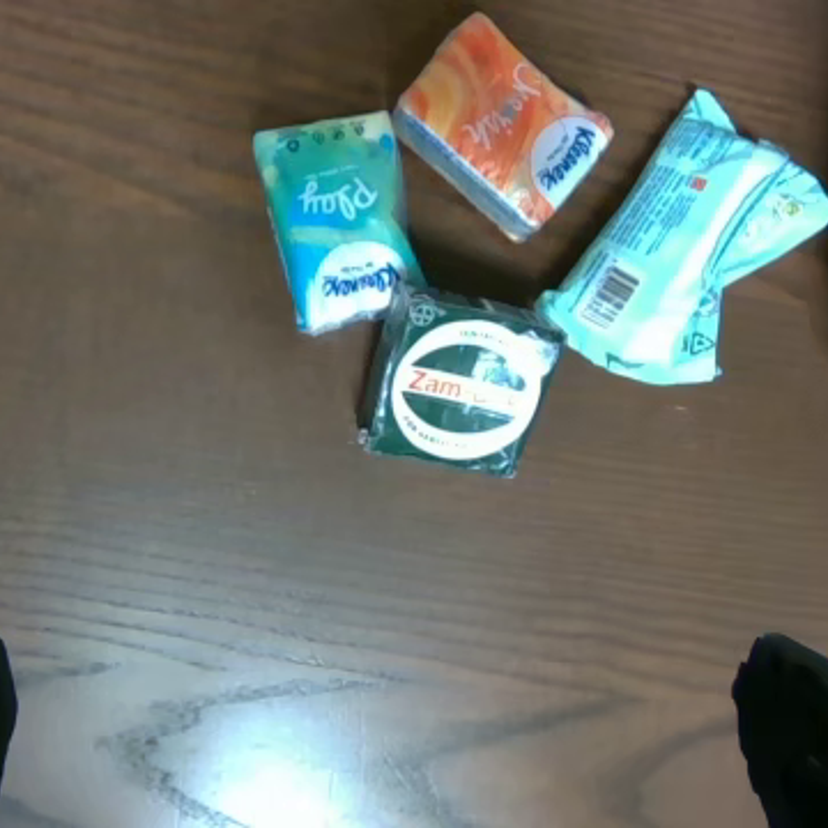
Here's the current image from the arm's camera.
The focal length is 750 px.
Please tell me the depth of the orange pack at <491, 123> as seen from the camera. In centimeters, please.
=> The depth is 28 cm.
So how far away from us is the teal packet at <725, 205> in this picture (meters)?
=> Somewhere near 0.29 m.
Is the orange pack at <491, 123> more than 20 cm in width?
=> No.
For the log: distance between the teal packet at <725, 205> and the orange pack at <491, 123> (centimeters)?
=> Estimated: 10 cm.
